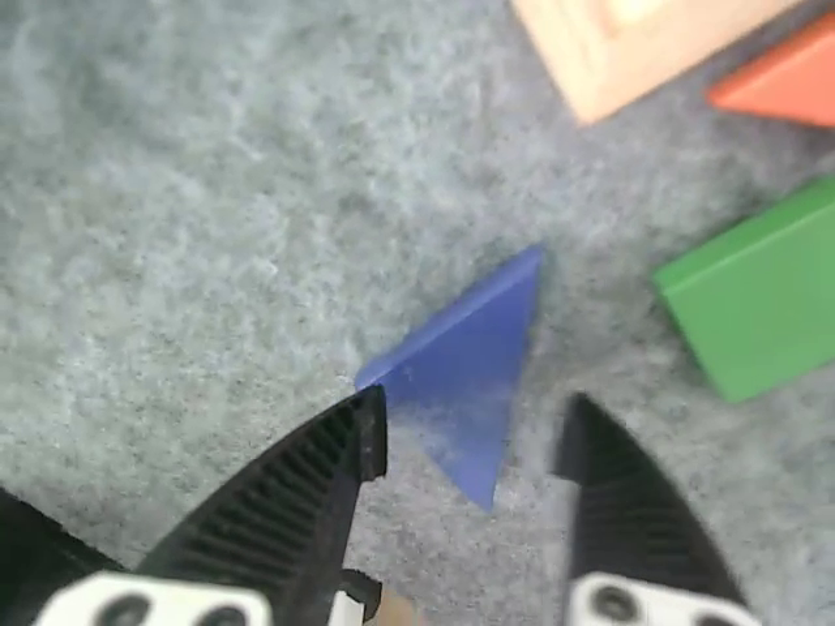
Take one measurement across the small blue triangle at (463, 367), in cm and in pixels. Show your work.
True size ≈ 2.9 cm
Endpoints: (391, 351), (518, 379)
Apparent size = √((518 − 391)² + (379 − 351)²) = 130 px
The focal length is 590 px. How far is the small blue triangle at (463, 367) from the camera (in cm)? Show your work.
Depth = focal length × true size ÷ apparent size = 590 × 2.9 ÷ 130 = 13.2 cm
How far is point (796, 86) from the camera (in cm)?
9.5
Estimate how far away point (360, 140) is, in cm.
10.9
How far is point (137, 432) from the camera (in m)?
0.145
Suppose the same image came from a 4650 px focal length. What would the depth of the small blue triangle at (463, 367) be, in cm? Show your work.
Depth = focal length × true size ÷ apparent size = 4650 × 2.9 ÷ 130 = 103.7 cm
